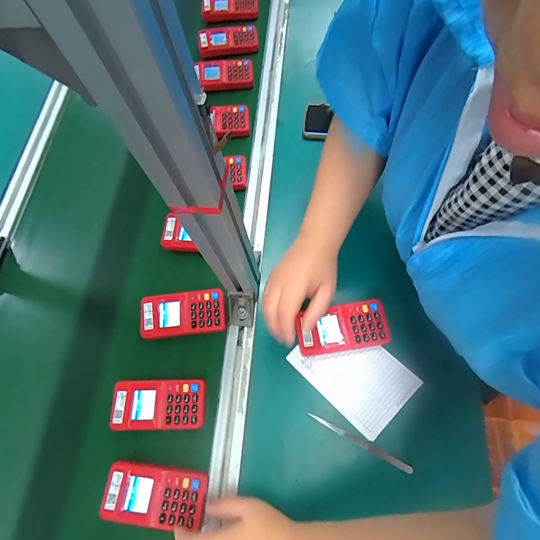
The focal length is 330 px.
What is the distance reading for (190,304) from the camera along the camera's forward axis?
48.5 centimetres

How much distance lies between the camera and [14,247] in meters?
0.570

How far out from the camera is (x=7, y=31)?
133 mm

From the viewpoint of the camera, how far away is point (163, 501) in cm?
40.1

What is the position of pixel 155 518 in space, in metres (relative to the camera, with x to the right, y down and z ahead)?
(-0.136, 0.296, 0.395)

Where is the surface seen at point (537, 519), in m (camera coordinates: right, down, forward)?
(0.163, 0.151, 0.201)

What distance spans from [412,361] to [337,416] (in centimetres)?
25.4

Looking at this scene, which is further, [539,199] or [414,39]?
[414,39]

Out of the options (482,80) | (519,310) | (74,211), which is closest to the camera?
(482,80)

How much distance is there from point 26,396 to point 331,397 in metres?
0.491

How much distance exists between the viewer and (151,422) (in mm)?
436

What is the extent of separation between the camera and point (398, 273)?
0.635m

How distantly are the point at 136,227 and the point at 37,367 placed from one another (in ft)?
0.947

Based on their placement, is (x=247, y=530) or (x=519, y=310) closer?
(x=519, y=310)

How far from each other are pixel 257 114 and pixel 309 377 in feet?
1.518

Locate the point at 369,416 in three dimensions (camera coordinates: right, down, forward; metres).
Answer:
(0.128, 0.188, 0.426)

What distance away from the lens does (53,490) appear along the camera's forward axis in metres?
0.439

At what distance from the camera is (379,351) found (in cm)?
45.0

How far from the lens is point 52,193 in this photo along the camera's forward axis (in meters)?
0.577

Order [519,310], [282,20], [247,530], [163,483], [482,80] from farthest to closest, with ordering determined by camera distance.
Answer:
[282,20] → [163,483] → [247,530] → [519,310] → [482,80]

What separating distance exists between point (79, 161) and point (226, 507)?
58.1cm

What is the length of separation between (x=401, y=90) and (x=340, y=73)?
0.300 feet
